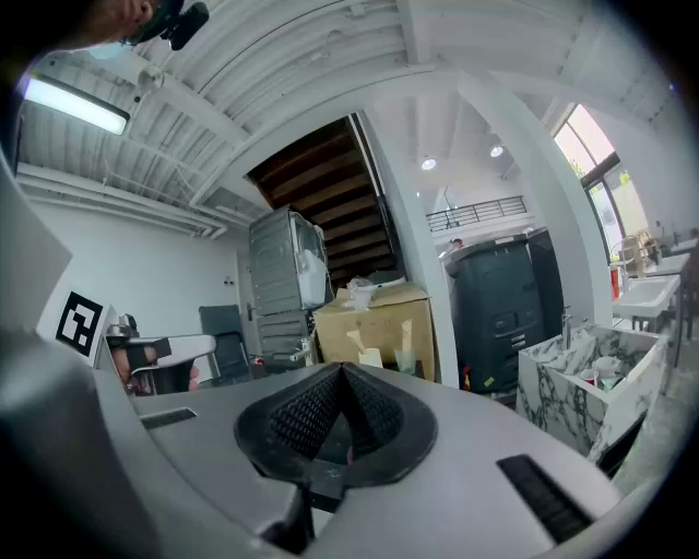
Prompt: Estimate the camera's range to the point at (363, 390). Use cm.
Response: 8.3 cm

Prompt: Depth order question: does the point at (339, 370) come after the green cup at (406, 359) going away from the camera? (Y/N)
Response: N

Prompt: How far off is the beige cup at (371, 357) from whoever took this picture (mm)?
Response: 583 mm

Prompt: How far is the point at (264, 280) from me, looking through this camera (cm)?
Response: 122.2 cm

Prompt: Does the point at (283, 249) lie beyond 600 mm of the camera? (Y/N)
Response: Y

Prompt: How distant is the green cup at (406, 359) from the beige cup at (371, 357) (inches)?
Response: 5.1 in

